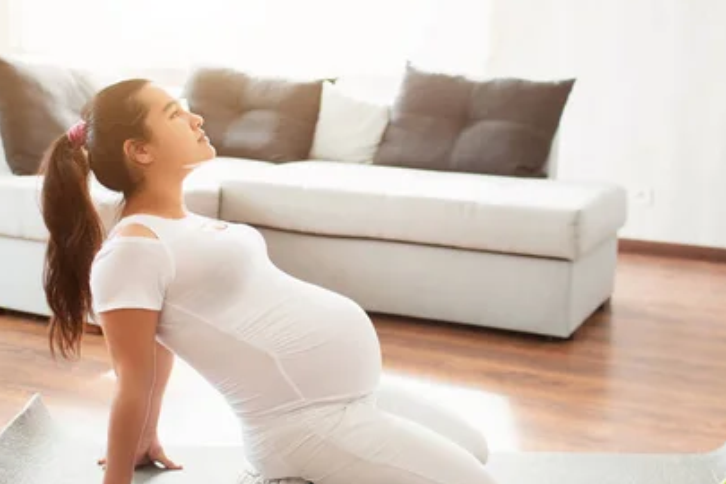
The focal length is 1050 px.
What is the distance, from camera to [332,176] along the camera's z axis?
12.0 feet

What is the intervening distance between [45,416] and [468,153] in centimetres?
200

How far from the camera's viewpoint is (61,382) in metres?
2.80

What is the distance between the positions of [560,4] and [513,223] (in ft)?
6.83

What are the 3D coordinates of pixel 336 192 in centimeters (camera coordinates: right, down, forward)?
(-9, -16, 347)

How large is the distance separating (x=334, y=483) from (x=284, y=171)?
203cm

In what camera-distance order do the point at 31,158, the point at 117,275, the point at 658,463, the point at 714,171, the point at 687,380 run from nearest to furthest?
1. the point at 117,275
2. the point at 658,463
3. the point at 687,380
4. the point at 31,158
5. the point at 714,171

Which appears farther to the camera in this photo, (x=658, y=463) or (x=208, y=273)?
(x=658, y=463)

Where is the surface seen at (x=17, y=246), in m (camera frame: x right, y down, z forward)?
(-1.12, 0.01, 3.39)

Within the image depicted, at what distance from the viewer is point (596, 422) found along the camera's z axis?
2.58m

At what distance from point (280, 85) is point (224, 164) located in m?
0.47

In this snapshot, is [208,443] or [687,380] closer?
[208,443]

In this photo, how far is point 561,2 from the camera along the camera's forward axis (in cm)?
496

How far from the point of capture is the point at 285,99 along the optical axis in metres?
4.18

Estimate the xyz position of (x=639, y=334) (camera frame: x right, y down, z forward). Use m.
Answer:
(0.90, 0.30, 3.42)

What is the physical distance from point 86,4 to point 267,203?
97.4 inches

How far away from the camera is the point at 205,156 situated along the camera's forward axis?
1.82m

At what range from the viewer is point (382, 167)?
13.0ft

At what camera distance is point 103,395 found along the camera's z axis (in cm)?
270

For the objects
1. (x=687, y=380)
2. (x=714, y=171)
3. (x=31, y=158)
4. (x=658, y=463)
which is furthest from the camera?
(x=714, y=171)

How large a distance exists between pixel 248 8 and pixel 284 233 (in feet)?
6.75

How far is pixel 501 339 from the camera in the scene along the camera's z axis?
334 cm

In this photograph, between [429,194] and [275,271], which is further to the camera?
[429,194]
